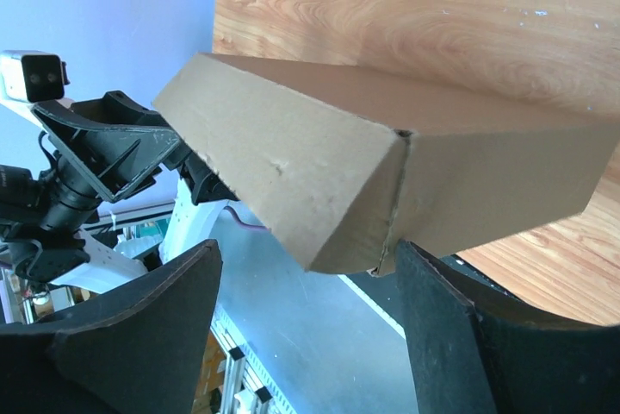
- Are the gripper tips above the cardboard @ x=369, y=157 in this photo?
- no
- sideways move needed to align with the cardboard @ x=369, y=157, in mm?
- right: 29 millimetres
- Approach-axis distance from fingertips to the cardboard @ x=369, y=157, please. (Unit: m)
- 0.016 metres
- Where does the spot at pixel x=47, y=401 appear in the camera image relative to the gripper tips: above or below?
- below
